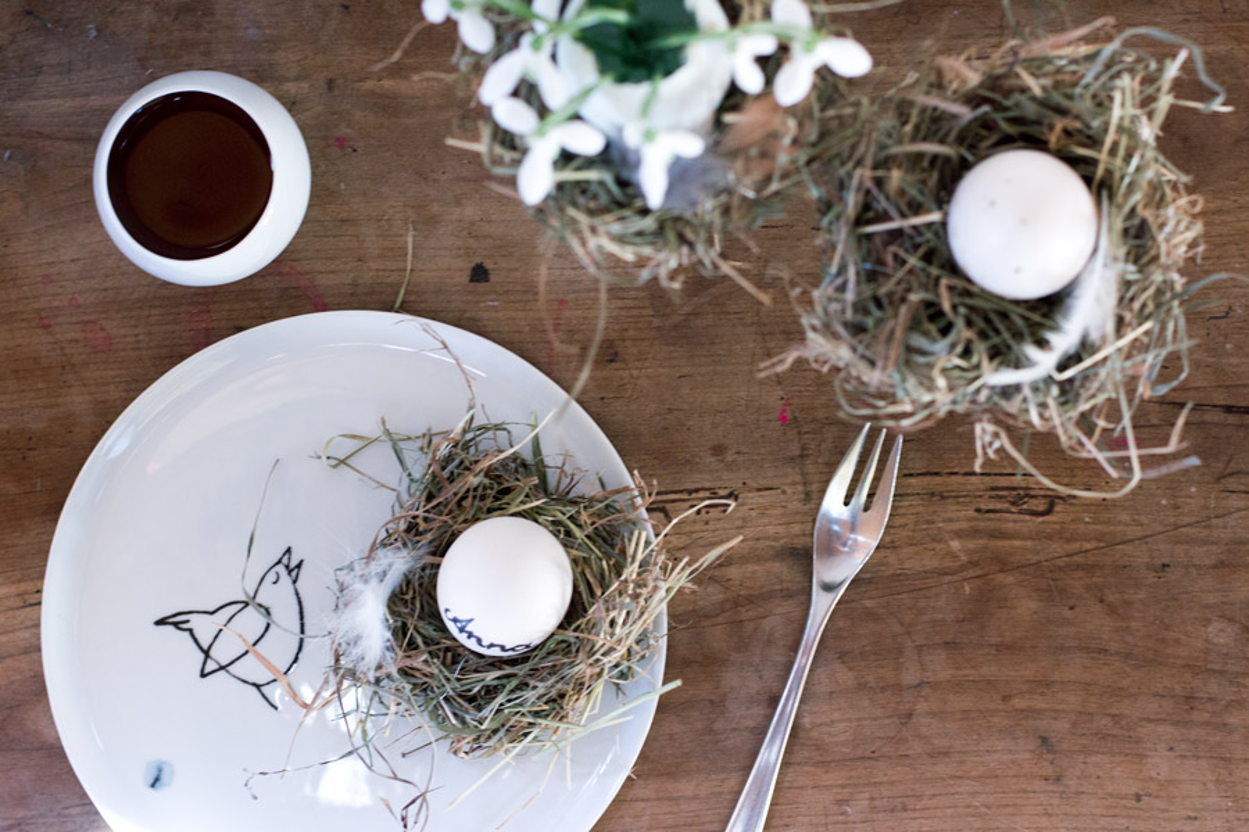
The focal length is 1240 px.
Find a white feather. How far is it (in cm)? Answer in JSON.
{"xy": [1074, 315], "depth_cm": 34.6}
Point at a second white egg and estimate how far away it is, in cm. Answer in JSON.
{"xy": [1022, 223], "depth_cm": 33.5}
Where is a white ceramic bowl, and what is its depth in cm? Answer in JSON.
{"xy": [279, 196], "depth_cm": 42.1}
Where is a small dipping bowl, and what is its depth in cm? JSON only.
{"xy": [201, 182], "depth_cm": 44.1}
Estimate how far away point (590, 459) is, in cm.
44.8
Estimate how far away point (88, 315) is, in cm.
47.2
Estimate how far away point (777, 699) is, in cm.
46.3
